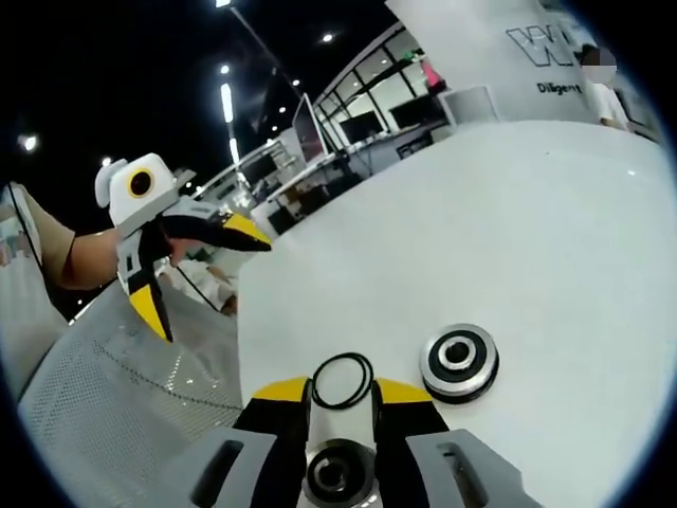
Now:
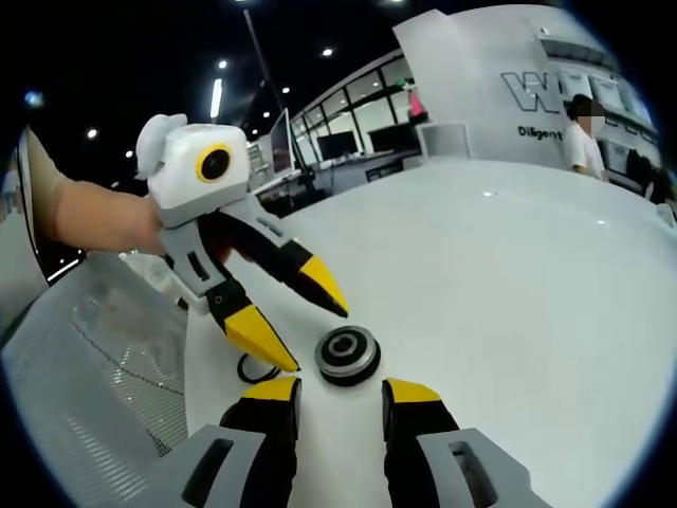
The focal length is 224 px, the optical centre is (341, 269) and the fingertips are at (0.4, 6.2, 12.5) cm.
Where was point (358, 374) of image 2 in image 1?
[474, 391]
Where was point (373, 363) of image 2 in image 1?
[493, 372]
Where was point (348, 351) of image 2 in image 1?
[465, 362]
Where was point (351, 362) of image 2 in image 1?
[470, 376]
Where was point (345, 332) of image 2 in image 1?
[457, 335]
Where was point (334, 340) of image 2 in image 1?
[445, 345]
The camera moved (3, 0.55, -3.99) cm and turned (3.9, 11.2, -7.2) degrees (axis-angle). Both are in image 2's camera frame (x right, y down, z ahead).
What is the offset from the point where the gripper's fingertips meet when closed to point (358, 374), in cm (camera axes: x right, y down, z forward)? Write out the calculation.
Same point in image 1: (474, 391)
Lens distortion: too large to triangulate
Depth: about 12.9 cm
Right of the camera: about 1.1 cm
Down from the camera: about 6.6 cm
Offset = (right, down, depth) - fingertips = (1.1, 6.6, 12.9) - (0.4, 6.2, 12.5) = (0.7, 0.4, 0.4) cm
Between the fingers? yes
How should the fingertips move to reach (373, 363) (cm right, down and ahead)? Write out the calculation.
Same point in image 1: (493, 372)
Lens distortion: too large to triangulate
Depth: about 13.3 cm
Right of the camera: about 2.1 cm
Down from the camera: about 6.0 cm
Offset = (right, down, depth) - fingertips = (2.1, 6.0, 13.3) - (0.4, 6.2, 12.5) = (1.7, -0.2, 0.8) cm
Between the fingers? maybe
